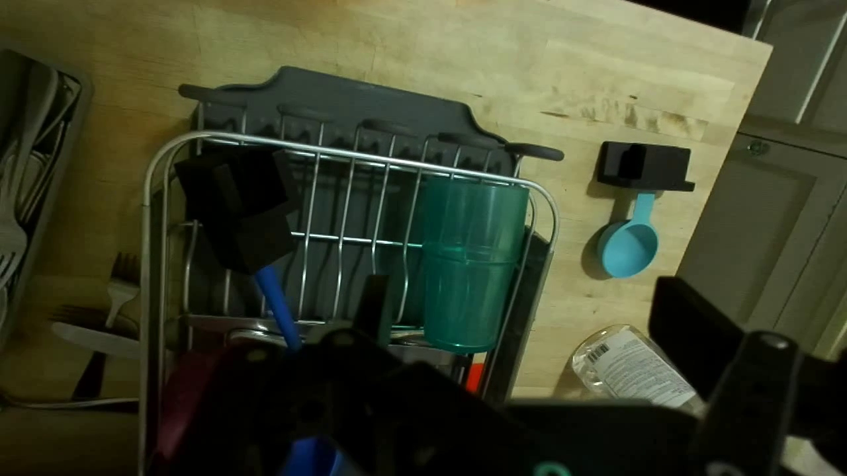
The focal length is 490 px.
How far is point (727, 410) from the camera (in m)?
0.084
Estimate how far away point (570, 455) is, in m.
0.074
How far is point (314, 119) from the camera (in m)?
0.414
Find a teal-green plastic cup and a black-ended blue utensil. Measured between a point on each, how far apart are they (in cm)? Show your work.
Teal-green plastic cup: pixel (474, 264), depth ≈ 38.2 cm
Black-ended blue utensil: pixel (278, 307), depth ≈ 39.3 cm
Gap across the image ≈ 16.1 cm
Depth gap = 39.3 − 38.2 = 1.1 cm
Straight-line distance = √(gap across the image² + depth gap²) = √(16.1² + 1.1²) = 16.1 cm
